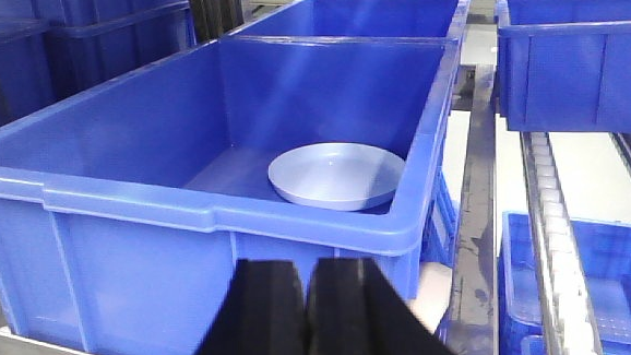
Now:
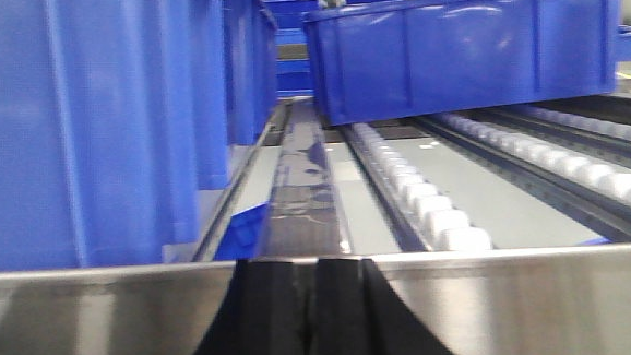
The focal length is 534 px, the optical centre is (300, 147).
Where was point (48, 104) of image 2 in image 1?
hidden
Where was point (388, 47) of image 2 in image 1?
[582, 66]
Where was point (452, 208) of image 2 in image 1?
[595, 347]
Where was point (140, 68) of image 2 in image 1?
hidden
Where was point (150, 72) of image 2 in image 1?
hidden
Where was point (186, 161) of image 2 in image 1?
hidden
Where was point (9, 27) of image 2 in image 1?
hidden
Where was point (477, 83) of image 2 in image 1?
out of view
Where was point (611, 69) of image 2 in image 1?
out of view
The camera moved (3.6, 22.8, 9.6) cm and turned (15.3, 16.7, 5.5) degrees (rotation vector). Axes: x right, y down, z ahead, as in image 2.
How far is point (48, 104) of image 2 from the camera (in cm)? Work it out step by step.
In image 1: hidden, so can't triangulate
Estimated depth ≈ 19.9 cm
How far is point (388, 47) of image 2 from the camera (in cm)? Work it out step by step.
In image 1: (582, 66)
Lens distortion: small
Corrected for the turn = (582, 66) rotated by (-15.3, -16.7, -5.5) degrees = (402, 194)
Shift in y = 194 - 47 = 147 px
Pixels from centre = 194 - 147 = 47 px
Depth = (focal length * move down - pixels from centre * move ahead) / shift = (534 * 22.8 - 47 * 9.6) / 147 = (12175.2 - 451.2) / 147 = 11724 / 147 = 79.8 cm
